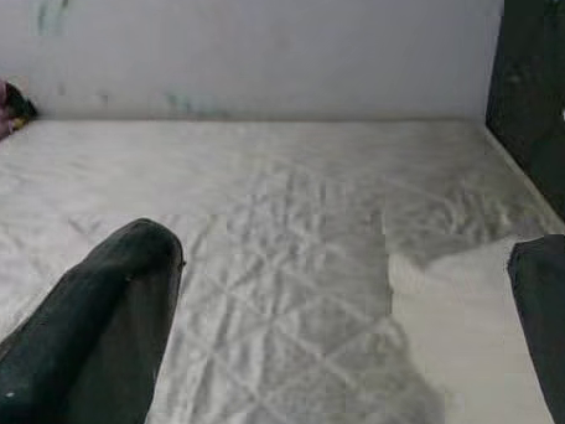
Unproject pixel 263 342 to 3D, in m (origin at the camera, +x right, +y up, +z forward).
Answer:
(-0.025, -0.172, 0.661)

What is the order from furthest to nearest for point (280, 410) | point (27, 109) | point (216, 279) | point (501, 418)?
point (27, 109) → point (216, 279) → point (280, 410) → point (501, 418)

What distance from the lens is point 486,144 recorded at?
46.51 inches

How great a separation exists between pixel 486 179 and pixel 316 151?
0.38 m

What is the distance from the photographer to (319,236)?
0.88m

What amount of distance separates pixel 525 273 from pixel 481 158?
1.10 metres

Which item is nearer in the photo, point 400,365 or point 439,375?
point 439,375

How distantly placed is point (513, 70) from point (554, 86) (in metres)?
0.21

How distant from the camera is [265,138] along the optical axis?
1274mm

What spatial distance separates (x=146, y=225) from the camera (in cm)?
9.6

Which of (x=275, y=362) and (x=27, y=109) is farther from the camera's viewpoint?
(x=27, y=109)

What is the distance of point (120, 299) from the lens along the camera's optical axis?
72 millimetres

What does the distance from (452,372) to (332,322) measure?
0.23m

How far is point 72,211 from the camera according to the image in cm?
98.5

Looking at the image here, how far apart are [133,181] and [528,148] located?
0.83 m

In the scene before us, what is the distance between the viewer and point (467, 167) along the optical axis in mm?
1081

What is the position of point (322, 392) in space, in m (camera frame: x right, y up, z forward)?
(0.047, -0.213, 0.587)

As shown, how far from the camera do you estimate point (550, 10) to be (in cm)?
94.3

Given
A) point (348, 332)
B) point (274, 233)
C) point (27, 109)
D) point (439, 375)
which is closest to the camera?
point (439, 375)

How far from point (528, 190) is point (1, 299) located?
0.95 m

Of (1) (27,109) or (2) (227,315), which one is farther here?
(1) (27,109)

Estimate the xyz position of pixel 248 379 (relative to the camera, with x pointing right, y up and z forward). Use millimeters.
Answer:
(-41, -204, 608)

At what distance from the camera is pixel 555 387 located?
8.5 centimetres
